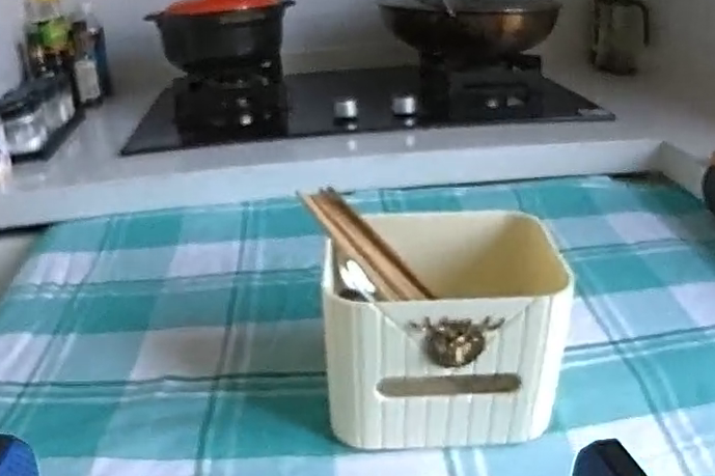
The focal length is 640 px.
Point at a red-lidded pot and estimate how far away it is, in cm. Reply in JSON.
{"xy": [216, 30], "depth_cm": 96.9}
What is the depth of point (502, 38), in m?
0.952
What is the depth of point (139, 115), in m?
1.109
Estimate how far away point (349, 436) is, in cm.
44.4
